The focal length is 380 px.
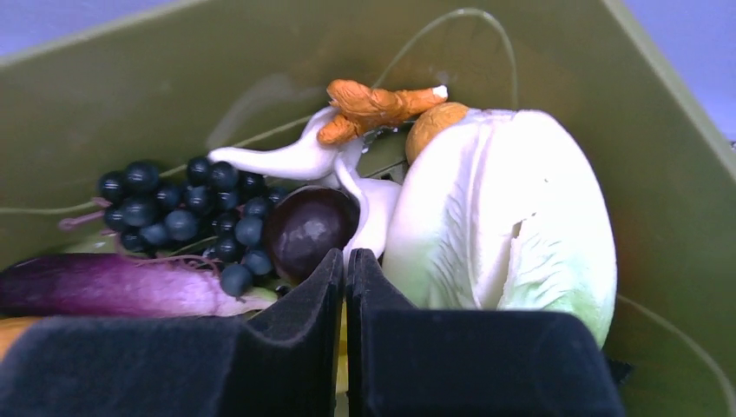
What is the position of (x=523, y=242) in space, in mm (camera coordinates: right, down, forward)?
(49, 10, 118)

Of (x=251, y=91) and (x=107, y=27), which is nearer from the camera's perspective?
(x=107, y=27)

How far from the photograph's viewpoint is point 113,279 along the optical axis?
22.0 cm

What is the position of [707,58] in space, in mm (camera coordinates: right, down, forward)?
(250, -113, 275)

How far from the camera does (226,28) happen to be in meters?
0.167

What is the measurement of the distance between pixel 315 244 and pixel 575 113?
153mm

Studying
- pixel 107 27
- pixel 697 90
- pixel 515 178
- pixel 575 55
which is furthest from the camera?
pixel 697 90

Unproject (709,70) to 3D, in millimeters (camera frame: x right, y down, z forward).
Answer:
(256, -106, 280)

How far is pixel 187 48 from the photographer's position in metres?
0.167

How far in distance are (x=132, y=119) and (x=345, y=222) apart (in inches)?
4.77

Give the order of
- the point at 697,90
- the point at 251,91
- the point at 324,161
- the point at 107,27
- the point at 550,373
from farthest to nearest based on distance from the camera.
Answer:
the point at 697,90 → the point at 324,161 → the point at 251,91 → the point at 107,27 → the point at 550,373

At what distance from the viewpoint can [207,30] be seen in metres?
0.164

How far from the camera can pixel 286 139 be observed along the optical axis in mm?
257

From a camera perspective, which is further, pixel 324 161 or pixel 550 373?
pixel 324 161

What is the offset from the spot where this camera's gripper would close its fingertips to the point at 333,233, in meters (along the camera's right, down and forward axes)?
(-0.011, -0.006, 0.055)

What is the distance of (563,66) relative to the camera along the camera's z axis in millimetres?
189

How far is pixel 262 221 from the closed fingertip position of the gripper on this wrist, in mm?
94

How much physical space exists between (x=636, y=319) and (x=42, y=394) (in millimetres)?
251

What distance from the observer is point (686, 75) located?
0.280 metres

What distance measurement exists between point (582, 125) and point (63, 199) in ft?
0.969

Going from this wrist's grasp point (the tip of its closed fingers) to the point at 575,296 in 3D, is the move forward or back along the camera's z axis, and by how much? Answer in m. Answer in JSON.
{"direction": "back", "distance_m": 0.031}

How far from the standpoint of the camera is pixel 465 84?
0.246m

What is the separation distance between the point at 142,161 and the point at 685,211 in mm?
277

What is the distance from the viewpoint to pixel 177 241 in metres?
0.229

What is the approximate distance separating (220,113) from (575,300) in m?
0.197

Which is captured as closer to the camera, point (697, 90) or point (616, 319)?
point (616, 319)

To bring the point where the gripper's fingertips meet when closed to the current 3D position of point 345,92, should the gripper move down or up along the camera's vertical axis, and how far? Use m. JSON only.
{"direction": "up", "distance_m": 0.085}
